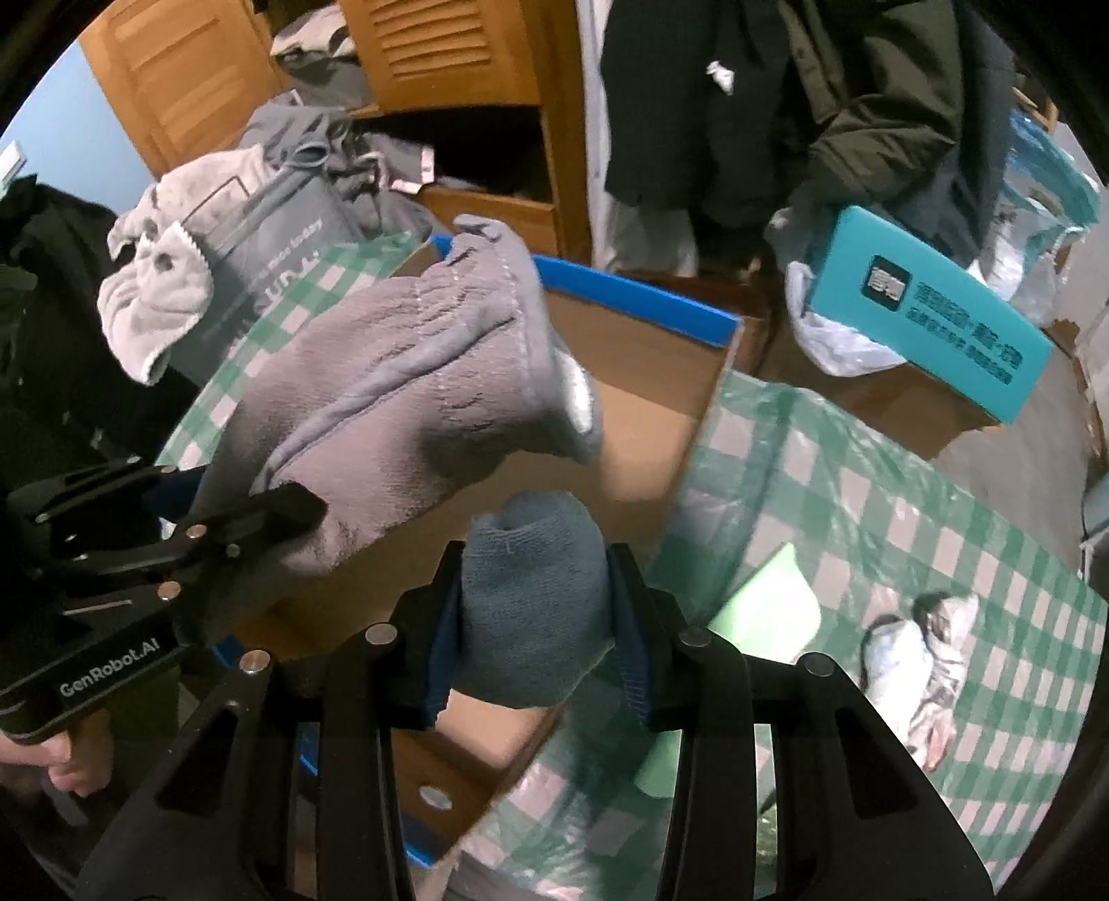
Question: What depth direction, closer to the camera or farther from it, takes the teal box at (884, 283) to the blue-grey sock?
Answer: Closer.

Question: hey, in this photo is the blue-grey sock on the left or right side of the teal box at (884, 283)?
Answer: Left.

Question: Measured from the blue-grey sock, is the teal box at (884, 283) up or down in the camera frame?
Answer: Up.

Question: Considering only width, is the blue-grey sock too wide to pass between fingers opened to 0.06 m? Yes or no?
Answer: No.

